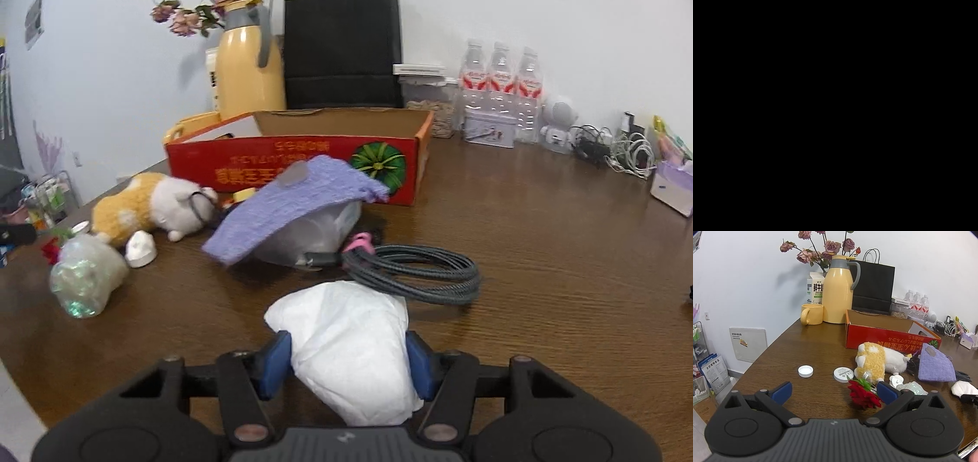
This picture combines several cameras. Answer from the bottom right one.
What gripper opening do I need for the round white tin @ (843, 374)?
Around 4.1 cm.
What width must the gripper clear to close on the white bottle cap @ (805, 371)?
Around 3.0 cm.
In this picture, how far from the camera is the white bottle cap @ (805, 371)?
Around 25.8 cm.
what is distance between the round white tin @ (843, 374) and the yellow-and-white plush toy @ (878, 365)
Around 7.0 cm.
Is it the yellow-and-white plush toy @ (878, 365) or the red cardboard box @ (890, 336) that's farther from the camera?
The red cardboard box.
